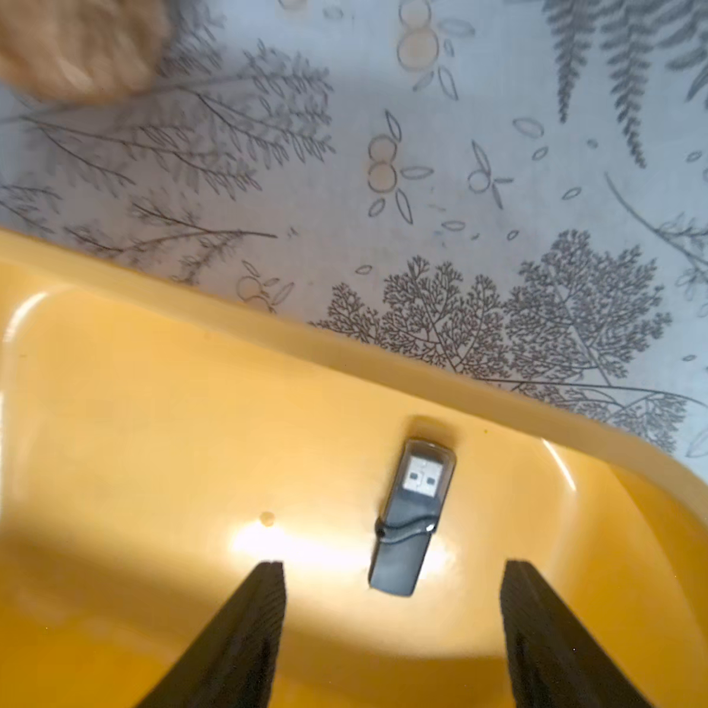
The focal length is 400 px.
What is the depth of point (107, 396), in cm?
14.9
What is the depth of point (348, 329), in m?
0.140
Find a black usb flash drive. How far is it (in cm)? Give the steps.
Position in the image: (404, 527)
Opposite edges: (382, 591), (436, 443)
Apparent size = sqrt((436 - 382)^2 + (591 - 443)^2) = 158 px
Actual size ≈ 5.5 cm
Depth = focal length * actual size / apparent size = 400 * 5.5 / 158 = 13.9 cm
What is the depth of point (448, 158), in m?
0.129
